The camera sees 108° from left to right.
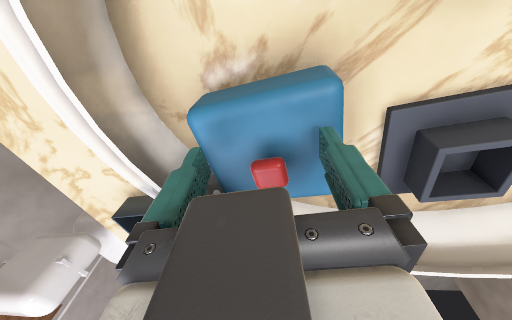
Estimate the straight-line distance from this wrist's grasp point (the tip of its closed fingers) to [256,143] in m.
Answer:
0.019

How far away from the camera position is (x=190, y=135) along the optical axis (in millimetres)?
250

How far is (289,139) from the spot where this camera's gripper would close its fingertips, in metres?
0.031

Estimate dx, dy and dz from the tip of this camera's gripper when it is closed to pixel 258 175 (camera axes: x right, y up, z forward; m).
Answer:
(-0.002, -0.021, 0.006)

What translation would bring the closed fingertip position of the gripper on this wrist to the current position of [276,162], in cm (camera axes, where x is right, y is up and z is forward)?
(1.3, -0.9, 0.0)

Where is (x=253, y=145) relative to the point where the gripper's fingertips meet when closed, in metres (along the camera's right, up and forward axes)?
(-0.006, 0.006, 0.019)

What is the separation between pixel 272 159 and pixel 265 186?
2.8cm

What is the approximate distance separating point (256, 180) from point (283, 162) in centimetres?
3.0

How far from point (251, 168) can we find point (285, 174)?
3.0 centimetres

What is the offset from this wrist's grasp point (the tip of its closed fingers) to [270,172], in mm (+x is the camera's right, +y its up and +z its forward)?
(8, -18, 3)

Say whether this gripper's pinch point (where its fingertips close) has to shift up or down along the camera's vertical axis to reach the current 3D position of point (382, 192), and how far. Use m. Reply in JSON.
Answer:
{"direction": "down", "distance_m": 0.022}

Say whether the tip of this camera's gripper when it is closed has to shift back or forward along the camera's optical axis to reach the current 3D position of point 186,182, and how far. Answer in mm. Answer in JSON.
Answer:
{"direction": "back", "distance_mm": 38}

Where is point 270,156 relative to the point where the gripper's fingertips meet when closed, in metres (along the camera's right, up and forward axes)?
(0.010, -0.004, 0.025)

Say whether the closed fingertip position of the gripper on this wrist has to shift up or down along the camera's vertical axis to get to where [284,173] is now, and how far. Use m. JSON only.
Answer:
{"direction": "down", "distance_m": 0.019}

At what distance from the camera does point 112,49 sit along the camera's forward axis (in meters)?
0.185

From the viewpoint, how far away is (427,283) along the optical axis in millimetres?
2316

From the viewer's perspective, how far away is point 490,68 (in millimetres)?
172

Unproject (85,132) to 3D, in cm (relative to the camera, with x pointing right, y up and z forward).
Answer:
(-13.4, 2.2, 14.8)

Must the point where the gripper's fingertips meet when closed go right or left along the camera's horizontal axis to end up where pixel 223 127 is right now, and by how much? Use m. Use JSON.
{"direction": "left", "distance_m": 0.033}

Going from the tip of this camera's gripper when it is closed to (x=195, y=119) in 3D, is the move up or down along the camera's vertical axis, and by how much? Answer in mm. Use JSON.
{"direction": "up", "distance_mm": 29}
